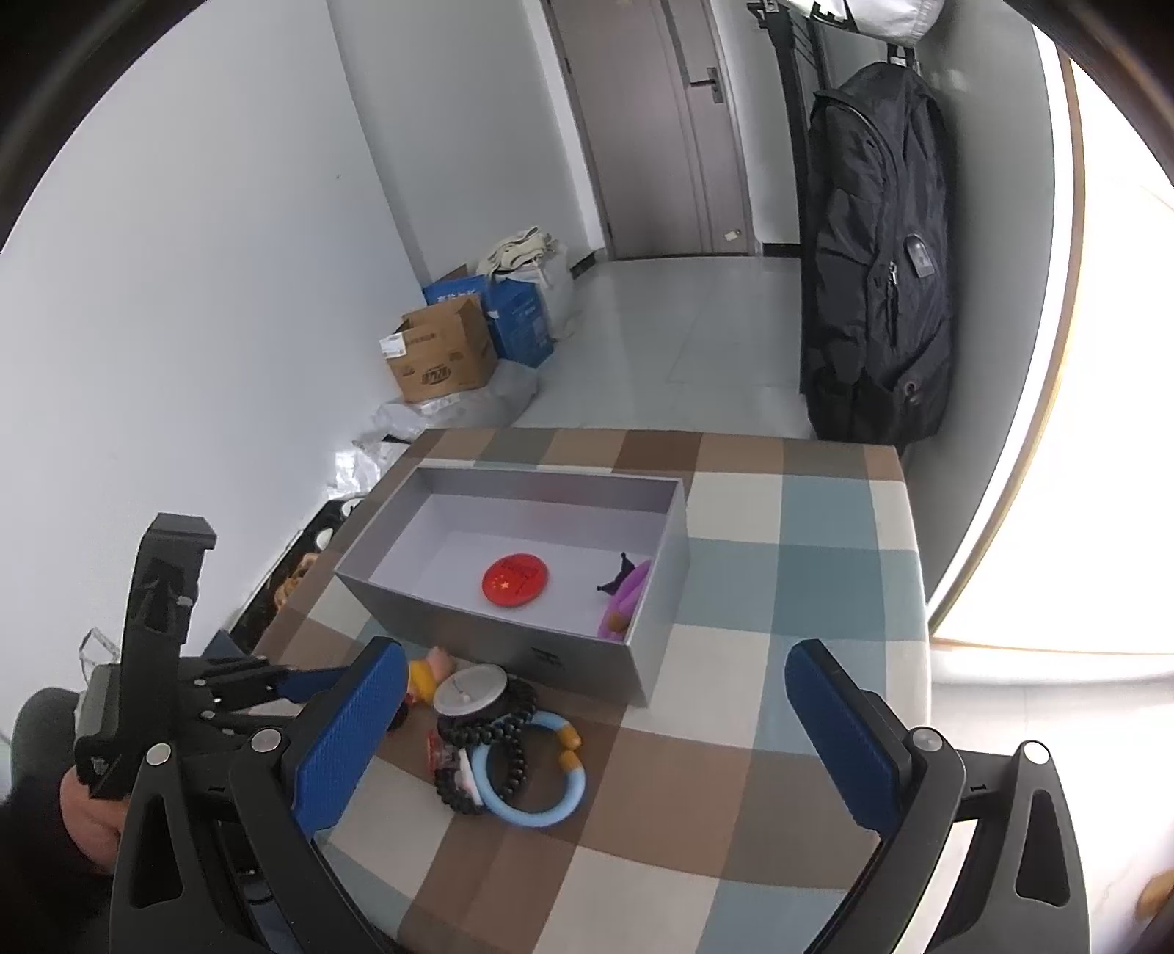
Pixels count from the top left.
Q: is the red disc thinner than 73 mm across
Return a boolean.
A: True
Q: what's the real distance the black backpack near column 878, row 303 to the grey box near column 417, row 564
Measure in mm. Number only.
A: 453
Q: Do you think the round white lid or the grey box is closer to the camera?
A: round white lid
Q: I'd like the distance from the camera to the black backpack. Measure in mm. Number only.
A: 333
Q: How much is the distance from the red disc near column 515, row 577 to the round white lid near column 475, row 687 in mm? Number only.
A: 79
